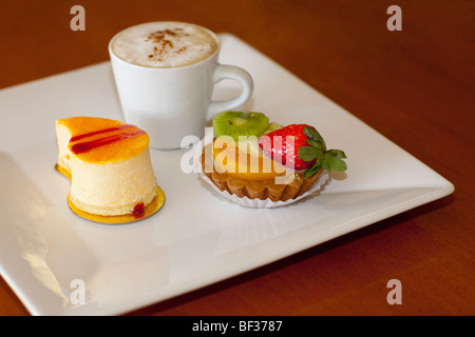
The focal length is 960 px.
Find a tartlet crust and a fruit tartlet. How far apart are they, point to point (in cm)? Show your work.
Tartlet crust: at (259, 184), depth: about 55.1 cm
Fruit tartlet: at (266, 159), depth: about 55.7 cm
Difference in the image plane: about 1.5 cm
Depth difference = 55.7 - 55.1 = 0.6 cm
Straight-line distance = sqrt(difference in the image plane^2 + depth difference^2) = sqrt(1.5^2 + 0.6^2) = 1.6 cm
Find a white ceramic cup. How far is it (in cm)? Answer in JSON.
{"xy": [174, 96], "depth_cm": 60.0}
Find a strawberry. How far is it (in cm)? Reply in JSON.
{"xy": [301, 150], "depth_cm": 54.8}
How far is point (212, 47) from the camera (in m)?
0.615
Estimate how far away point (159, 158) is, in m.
0.613
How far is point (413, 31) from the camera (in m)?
0.810
